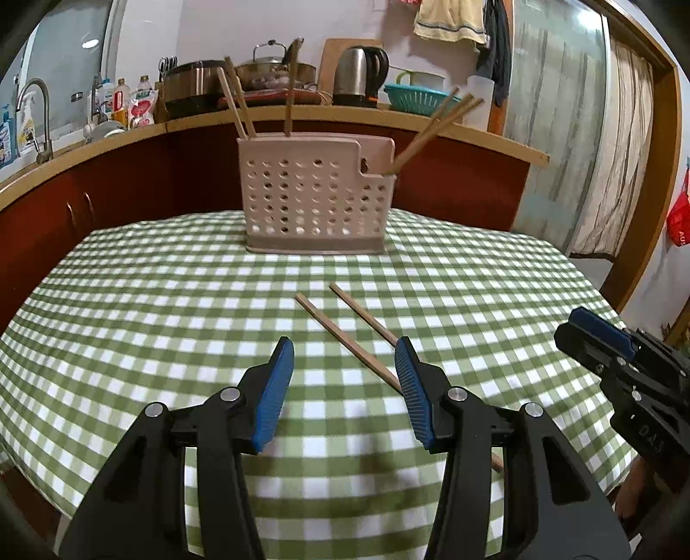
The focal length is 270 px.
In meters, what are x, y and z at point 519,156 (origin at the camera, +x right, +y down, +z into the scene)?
(0.417, -0.292, 0.489)

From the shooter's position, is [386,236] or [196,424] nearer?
[196,424]

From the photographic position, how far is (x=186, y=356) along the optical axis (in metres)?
0.190

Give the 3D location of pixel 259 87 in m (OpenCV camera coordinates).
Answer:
(-0.293, -0.647, 0.698)

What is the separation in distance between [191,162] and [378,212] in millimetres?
723

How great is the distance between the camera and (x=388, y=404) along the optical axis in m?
0.176

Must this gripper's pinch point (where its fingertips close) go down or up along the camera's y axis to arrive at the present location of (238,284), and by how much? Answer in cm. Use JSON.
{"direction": "up", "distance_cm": 2.8}

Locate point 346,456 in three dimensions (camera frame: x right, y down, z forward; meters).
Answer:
(0.001, 0.114, 0.142)

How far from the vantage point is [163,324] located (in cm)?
21.5

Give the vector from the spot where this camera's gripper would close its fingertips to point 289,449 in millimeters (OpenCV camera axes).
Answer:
(-36, 75, 12)

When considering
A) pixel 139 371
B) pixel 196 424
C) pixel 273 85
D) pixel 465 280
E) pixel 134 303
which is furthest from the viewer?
pixel 273 85

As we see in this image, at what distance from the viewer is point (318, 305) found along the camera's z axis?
0.854 ft

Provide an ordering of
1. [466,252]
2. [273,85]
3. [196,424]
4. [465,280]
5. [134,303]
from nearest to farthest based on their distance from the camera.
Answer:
[196,424]
[134,303]
[465,280]
[466,252]
[273,85]

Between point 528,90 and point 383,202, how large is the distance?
1.453 metres

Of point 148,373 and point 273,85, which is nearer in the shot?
point 148,373

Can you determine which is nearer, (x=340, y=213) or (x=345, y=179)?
(x=345, y=179)

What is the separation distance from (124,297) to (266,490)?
26.5 centimetres

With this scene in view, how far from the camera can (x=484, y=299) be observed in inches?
11.26

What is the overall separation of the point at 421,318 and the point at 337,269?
0.379 feet

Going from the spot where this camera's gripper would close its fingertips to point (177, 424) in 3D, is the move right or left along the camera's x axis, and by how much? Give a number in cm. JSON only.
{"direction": "left", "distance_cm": 5.3}

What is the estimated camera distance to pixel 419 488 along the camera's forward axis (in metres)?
0.123

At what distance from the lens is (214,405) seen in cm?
6.9

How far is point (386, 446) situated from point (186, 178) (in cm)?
93.0

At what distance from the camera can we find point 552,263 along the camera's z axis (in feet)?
1.275

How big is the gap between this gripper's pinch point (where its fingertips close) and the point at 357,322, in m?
0.116

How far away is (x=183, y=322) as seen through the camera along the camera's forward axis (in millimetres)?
220

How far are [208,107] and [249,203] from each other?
2.626 ft
